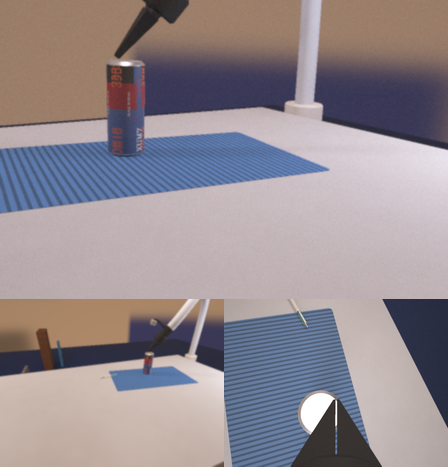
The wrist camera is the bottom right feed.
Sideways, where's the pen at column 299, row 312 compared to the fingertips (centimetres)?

Left by 8.7 cm.

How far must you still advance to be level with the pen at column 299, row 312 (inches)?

Approximately 8.9 in.

